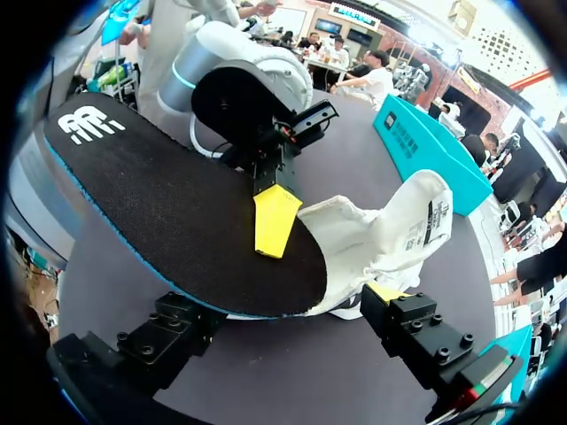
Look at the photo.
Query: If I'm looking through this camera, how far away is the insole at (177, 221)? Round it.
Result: 7 cm
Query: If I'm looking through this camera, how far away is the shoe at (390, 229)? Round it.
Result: 15 cm
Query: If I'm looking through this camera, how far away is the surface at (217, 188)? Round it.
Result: 9 cm
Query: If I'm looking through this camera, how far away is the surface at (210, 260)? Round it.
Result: 7 cm
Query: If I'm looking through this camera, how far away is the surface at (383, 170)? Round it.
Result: 40 cm
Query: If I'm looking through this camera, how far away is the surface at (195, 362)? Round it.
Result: 13 cm
